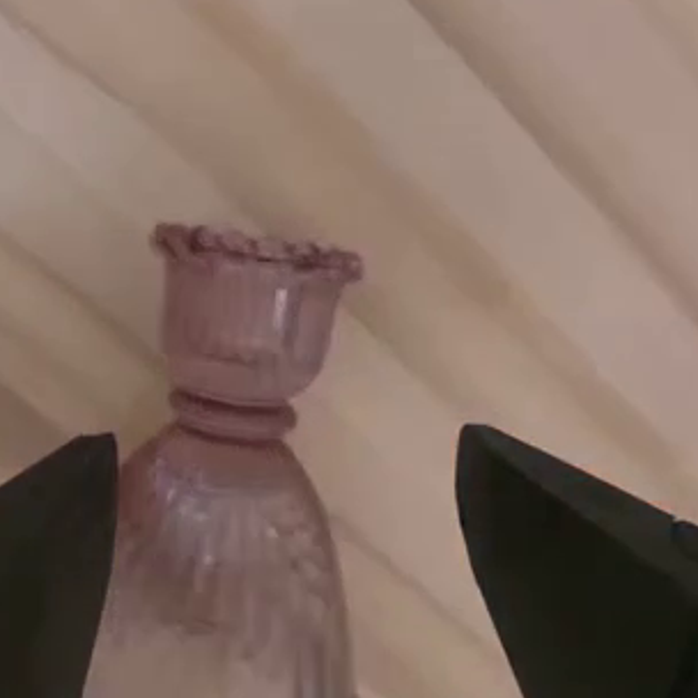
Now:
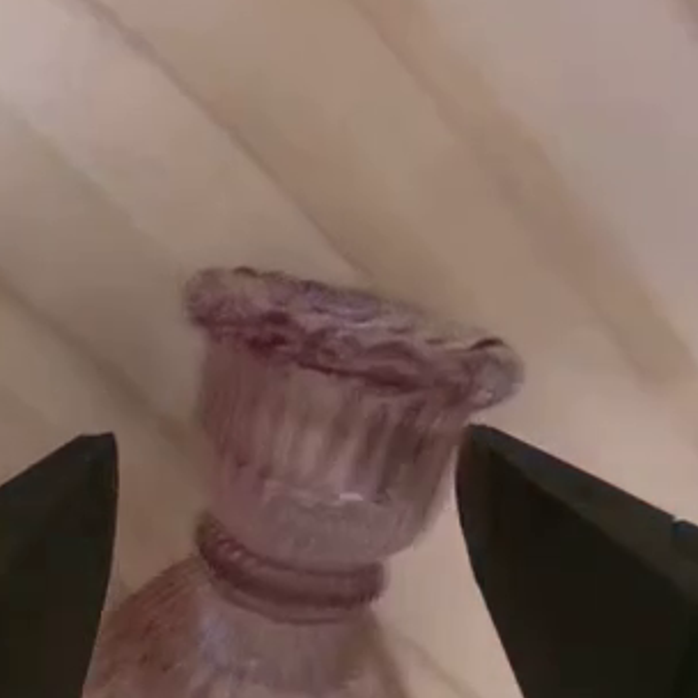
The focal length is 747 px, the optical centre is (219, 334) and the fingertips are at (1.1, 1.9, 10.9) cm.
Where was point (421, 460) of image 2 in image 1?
[312, 322]
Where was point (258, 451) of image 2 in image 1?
[201, 330]
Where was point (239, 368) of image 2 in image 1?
[187, 279]
